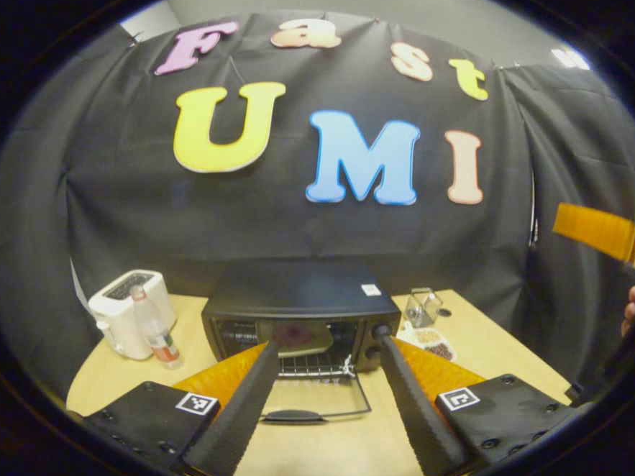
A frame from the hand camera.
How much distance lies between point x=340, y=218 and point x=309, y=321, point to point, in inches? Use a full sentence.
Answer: The actual distance between point x=340, y=218 and point x=309, y=321 is close to 15.8 inches.
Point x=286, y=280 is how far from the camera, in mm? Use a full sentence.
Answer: Measured from the camera, point x=286, y=280 is 469 millimetres away.
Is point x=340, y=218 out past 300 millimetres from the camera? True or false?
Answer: True
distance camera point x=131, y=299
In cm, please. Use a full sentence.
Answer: Point x=131, y=299 is at a depth of 35.6 centimetres.
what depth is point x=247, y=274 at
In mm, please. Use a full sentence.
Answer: Point x=247, y=274 has a depth from the camera of 489 millimetres.
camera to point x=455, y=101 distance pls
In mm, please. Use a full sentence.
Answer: Looking through the camera, point x=455, y=101 is about 622 millimetres away.
